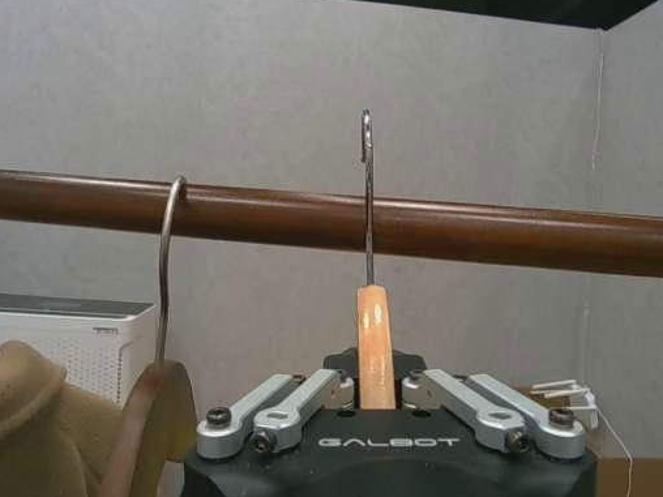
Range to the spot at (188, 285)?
~1.94 m.
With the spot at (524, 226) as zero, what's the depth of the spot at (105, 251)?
~1.63 m.
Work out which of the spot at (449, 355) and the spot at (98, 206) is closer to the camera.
The spot at (98, 206).
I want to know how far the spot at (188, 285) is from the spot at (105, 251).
~0.32 m.
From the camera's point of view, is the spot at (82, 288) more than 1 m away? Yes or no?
Yes.
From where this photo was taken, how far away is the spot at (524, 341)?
~1.92 m.
